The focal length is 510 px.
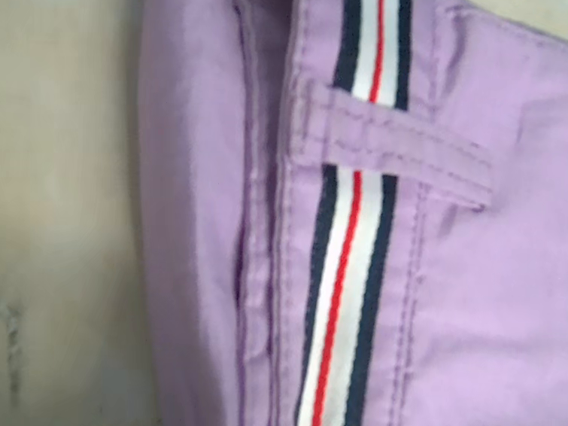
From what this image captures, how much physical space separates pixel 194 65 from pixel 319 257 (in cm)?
3.8

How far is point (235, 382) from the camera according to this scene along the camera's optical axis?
0.082 m

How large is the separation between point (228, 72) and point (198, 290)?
0.119ft

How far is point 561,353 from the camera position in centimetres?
12.6

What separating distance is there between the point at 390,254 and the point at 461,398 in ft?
0.117

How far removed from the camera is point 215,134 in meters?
0.089

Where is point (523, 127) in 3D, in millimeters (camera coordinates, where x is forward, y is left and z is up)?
(130, -58, 18)

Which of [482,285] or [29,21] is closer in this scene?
[29,21]

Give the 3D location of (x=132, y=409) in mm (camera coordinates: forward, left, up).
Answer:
(87, 28, -34)

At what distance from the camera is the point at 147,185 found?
90 mm

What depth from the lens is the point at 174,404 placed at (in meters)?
0.086

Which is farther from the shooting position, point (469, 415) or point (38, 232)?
point (469, 415)

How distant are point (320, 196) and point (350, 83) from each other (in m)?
0.020

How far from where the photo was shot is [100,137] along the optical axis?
9.2 cm

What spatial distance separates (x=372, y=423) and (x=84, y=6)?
9.2 centimetres

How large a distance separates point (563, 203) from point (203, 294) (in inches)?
3.89

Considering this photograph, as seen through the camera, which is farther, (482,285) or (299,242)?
(482,285)

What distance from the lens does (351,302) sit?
0.319 feet

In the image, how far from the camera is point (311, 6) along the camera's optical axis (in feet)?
0.307

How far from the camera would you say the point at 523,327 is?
0.393 ft

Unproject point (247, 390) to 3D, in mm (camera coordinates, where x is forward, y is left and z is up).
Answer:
(83, 7, -29)
